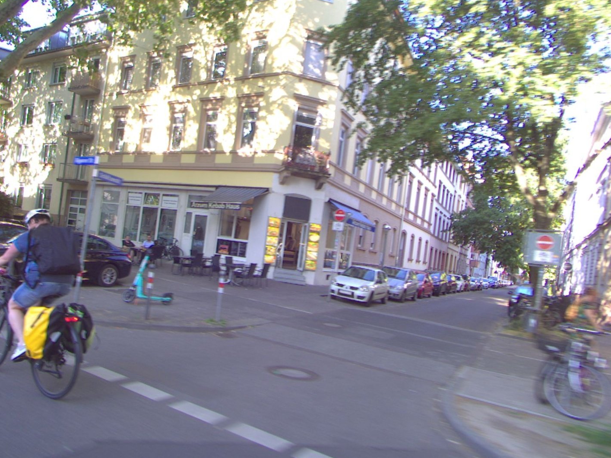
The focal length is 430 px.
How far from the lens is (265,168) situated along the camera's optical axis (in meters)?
19.9

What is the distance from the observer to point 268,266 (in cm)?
1585

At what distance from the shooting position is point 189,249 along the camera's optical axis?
21704 mm

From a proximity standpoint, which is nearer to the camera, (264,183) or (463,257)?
(264,183)

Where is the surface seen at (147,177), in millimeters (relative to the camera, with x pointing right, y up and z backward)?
(-8876, 2812, -23528)

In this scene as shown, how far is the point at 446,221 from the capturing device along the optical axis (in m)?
49.5

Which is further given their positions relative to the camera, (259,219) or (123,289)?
(259,219)

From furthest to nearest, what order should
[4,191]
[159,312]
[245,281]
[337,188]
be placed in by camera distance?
[4,191], [337,188], [245,281], [159,312]

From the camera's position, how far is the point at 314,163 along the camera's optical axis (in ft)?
63.9

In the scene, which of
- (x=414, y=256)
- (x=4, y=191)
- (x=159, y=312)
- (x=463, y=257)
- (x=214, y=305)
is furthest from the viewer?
(x=463, y=257)

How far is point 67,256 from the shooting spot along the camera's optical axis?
3.49 m

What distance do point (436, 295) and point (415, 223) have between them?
8.36m

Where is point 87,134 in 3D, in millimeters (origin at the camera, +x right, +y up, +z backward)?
(-13567, 5626, -25720)

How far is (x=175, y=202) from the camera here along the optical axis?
22414mm

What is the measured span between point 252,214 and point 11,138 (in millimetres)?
22992

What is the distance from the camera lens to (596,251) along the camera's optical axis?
1080 inches

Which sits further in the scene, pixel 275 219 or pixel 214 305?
pixel 275 219

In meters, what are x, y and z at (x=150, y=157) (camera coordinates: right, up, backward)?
(-8.75, 3.89, -23.60)

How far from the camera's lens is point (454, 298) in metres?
30.0

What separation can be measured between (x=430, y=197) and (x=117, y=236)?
1123 inches

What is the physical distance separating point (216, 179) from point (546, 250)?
14581 millimetres

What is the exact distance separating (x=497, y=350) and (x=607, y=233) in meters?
18.4

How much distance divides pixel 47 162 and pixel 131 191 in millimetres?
9357
